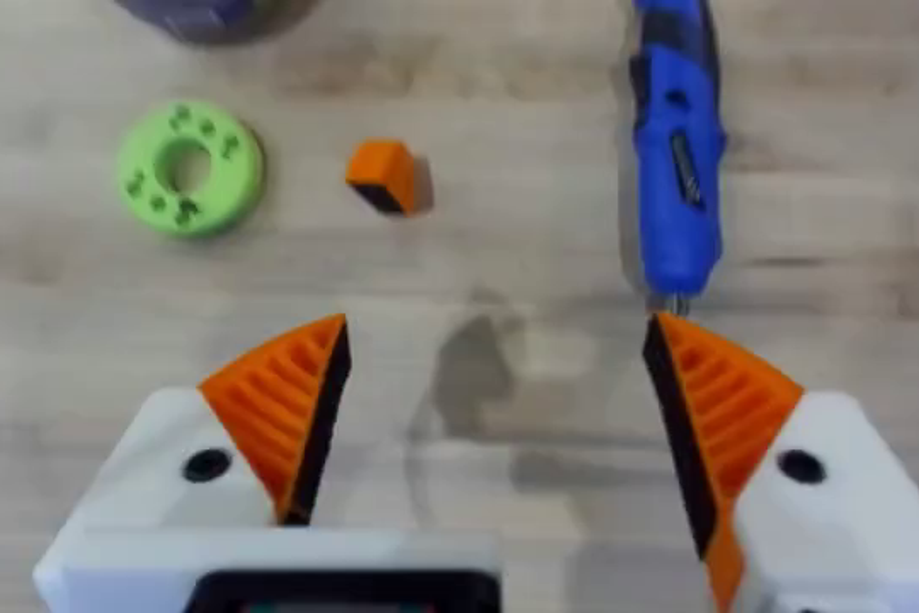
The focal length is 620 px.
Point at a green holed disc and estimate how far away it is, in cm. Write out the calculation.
Pixel: (188, 126)
Edges: (141, 219), (239, 120)
Span in the image = sqrt((239 - 141)**2 + (219 - 120)**2) = 139 px
Physical span ~ 8.7 cm
Distance = focal length * physical span / span in the image = 620 * 8.7 / 139 = 38.8 cm
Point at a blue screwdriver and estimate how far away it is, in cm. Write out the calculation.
Pixel: (679, 138)
Edges: (638, 158), (723, 154)
Span in the image = sqrt((723 - 638)**2 + (158 - 154)**2) = 85 px
Physical span ~ 5.1 cm
Distance = focal length * physical span / span in the image = 620 * 5.1 / 85 = 37.2 cm
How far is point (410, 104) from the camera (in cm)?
41.2
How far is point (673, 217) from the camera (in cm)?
35.1
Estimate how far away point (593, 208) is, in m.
0.399
